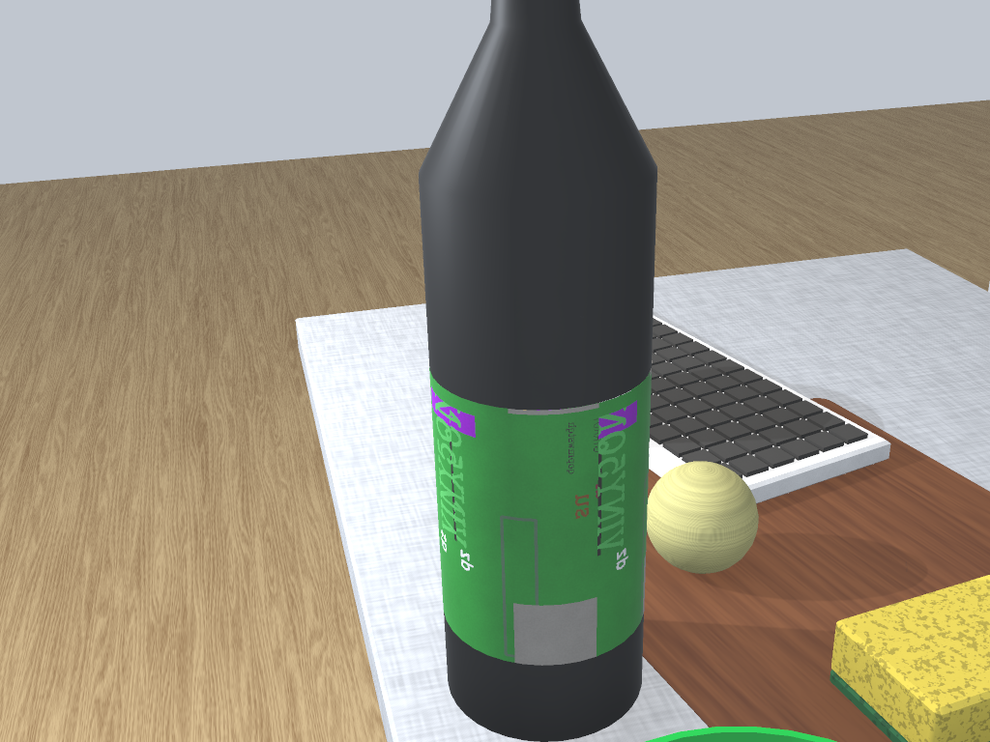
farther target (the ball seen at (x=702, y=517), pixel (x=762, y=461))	pixel (x=762, y=461)
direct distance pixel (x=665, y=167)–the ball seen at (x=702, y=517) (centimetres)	410.6
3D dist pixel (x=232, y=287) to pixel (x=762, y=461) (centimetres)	289.5
